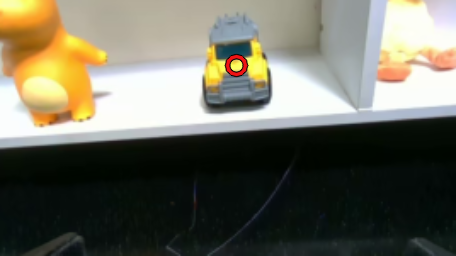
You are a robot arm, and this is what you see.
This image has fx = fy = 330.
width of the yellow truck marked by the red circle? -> 55 mm
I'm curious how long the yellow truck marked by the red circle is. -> 91 mm
